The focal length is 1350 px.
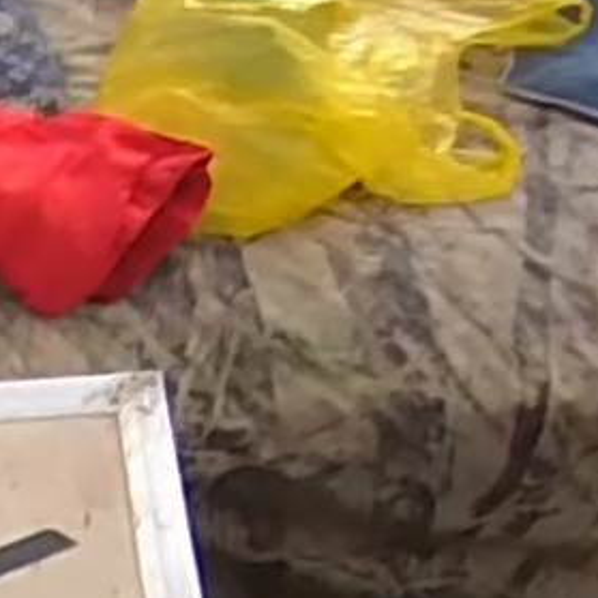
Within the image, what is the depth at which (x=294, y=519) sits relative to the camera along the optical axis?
3.843 feet

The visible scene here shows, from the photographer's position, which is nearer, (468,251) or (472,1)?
(468,251)

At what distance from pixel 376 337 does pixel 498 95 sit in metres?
0.38

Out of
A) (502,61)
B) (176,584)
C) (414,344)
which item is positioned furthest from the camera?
(502,61)

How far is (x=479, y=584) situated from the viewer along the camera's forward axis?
130.6 centimetres

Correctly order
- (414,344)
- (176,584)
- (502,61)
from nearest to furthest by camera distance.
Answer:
(176,584), (414,344), (502,61)

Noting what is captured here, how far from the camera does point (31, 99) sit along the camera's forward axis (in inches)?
47.97

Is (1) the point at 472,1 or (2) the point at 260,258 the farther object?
(1) the point at 472,1

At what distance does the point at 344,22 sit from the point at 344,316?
0.35 meters

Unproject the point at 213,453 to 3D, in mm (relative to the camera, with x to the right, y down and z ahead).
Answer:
(-69, 122, 1084)

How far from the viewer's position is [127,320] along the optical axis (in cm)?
108.6

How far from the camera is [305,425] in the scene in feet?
3.64

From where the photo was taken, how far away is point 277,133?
3.906 feet

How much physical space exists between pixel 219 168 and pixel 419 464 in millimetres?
305

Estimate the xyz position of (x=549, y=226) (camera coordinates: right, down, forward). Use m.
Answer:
(0.232, -0.068, 1.265)

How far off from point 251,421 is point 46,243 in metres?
0.22

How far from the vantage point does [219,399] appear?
1081 mm

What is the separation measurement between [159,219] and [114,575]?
0.39 meters

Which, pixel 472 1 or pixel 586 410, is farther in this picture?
pixel 472 1

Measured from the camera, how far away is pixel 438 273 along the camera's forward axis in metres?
1.21

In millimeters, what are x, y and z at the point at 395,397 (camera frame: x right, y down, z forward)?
(79, 81, 1131)

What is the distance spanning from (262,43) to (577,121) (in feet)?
1.19

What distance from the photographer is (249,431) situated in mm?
1095
